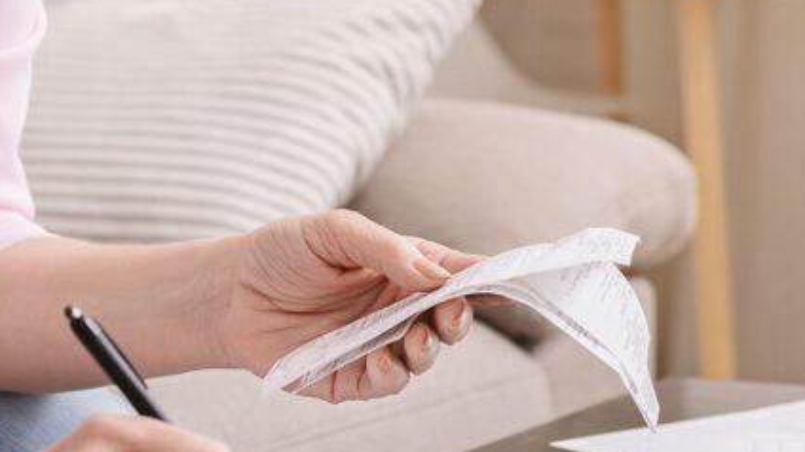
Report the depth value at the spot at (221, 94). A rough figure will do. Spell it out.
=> two hundred eleven centimetres
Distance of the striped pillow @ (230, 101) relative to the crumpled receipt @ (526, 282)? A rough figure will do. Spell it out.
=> one hundred centimetres
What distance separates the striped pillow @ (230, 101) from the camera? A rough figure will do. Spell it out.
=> two hundred ten centimetres
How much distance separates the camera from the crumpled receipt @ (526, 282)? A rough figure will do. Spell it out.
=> one hundred fourteen centimetres
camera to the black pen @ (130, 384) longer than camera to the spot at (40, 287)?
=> no
